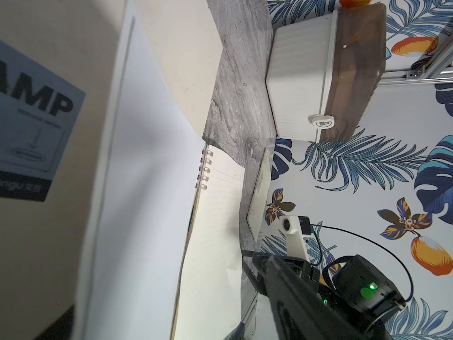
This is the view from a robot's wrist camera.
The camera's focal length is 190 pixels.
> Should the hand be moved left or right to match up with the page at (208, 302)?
right
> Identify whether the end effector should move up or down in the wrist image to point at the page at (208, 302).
down
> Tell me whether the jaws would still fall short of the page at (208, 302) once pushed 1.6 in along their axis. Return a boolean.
true
